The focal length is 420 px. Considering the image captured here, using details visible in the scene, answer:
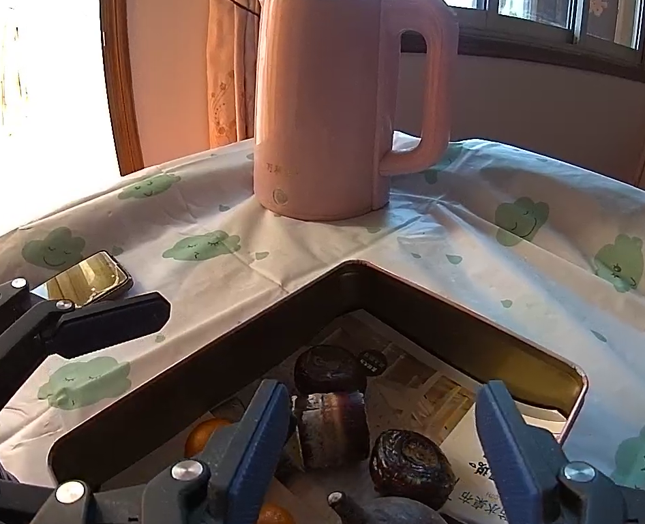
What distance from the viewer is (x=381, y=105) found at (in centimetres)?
33.8

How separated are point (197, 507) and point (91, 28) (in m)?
1.079

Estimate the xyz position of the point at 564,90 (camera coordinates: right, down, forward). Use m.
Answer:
(0.914, -0.687, 1.328)

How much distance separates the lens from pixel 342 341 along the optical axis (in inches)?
9.61

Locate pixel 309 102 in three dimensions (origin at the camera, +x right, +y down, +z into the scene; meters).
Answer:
(-0.014, -0.132, 0.330)

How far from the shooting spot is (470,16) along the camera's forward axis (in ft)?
3.669

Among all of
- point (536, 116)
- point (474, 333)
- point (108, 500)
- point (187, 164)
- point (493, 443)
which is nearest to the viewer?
point (108, 500)

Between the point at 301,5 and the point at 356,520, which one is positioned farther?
the point at 301,5

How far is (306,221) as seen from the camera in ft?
1.248

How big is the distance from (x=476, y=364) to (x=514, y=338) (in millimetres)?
33

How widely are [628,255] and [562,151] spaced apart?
58.87 inches

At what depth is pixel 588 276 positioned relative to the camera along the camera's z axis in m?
0.273

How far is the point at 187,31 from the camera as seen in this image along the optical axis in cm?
83.9

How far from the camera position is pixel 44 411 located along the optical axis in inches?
7.70

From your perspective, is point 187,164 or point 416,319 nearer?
point 416,319

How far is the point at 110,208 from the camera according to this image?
368 millimetres

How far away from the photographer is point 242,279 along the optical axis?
30.7 centimetres

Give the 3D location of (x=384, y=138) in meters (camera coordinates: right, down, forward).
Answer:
(0.053, -0.110, 0.359)

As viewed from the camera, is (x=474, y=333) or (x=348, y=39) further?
(x=348, y=39)

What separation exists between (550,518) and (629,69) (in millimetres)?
2107

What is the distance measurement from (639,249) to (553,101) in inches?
54.30

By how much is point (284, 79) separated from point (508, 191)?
21.9 cm

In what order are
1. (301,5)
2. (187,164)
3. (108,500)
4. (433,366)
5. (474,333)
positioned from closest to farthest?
1. (108,500)
2. (474,333)
3. (433,366)
4. (301,5)
5. (187,164)
